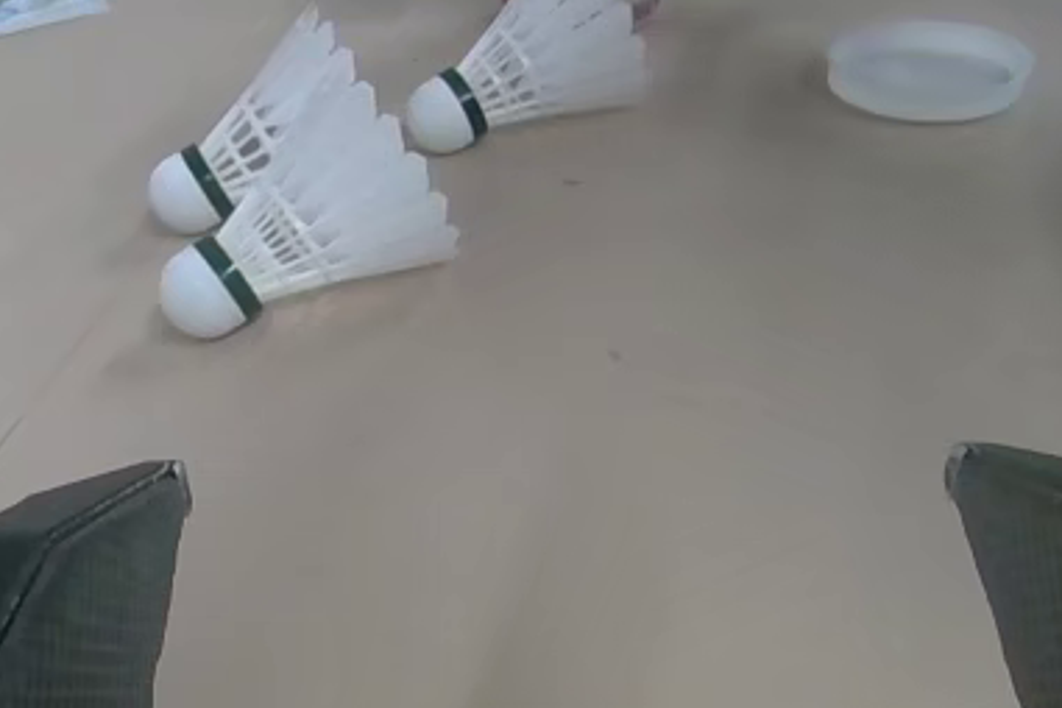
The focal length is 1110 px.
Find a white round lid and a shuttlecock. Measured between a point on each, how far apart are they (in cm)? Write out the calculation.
White round lid: at (904, 71), depth ≈ 38.9 cm
Shuttlecock: at (199, 182), depth ≈ 33.9 cm
Offset in the image plane ≈ 24.2 cm
Depth offset = 38.9 - 33.9 = 5.0 cm
Total distance = sqrt(offset in the image plane^2 + depth offset^2) = sqrt(24.2^2 + 5.0^2) = 24.7 cm
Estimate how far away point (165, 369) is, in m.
0.30
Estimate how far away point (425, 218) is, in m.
0.31
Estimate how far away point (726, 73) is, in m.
0.41
